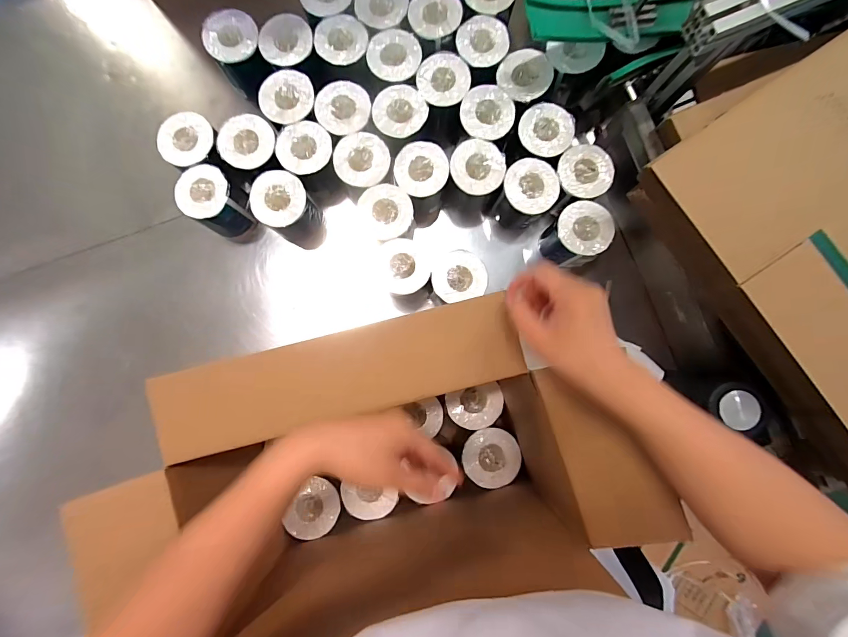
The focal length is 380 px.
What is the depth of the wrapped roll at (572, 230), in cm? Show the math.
Endpoints: (541, 235), (614, 235)
Real span: about 13.1 cm
Span in pixels = 614 - 541 = 73 px
Depth = focal length * real span / span in pixels = 380 * 13.1 / 73 = 68.2 cm
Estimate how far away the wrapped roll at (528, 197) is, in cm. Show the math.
Endpoints: (524, 158), (524, 227)
Real span: about 12.9 cm
Span in pixels = 227 - 158 = 69 px
Depth = focal length * real span / span in pixels = 380 * 12.9 / 69 = 71.0 cm
